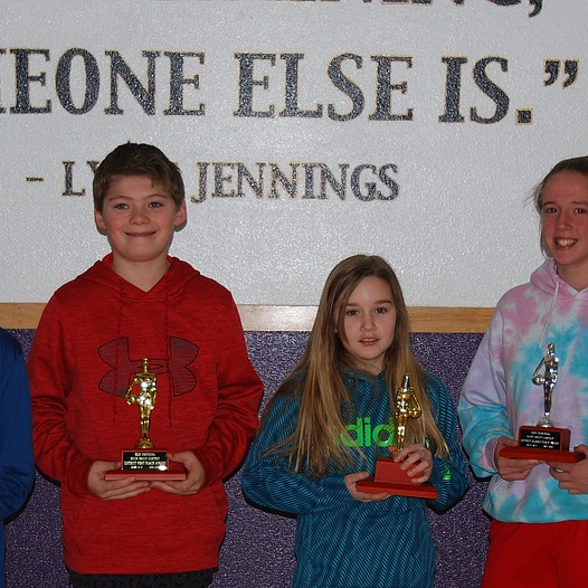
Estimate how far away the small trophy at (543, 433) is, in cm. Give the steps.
Edges: (548, 343), (579, 461)
Physical span ≈ 27.6 cm
Span in the image = sqrt((579 - 548)^2 + (461 - 343)^2) = 122 px
Focal length ≈ 1210 px
Depth = focal length * physical span / span in the image = 1210 * 27.6 / 122 = 273.7 cm
